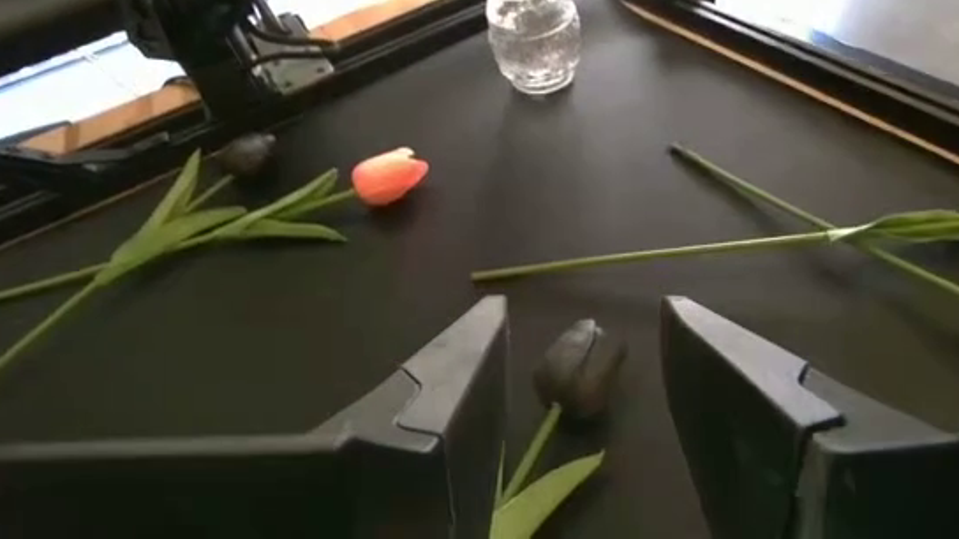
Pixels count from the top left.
the pink tulip at x=386, y=175 major axis length: 4.9 centimeters.
closest to lens, the dark tulip at x=575, y=374 or the pink tulip at x=386, y=175: The dark tulip.
the dark tulip at x=575, y=374 width: 3.2 centimeters.
width (the pink tulip at x=386, y=175): 3.1 centimeters.
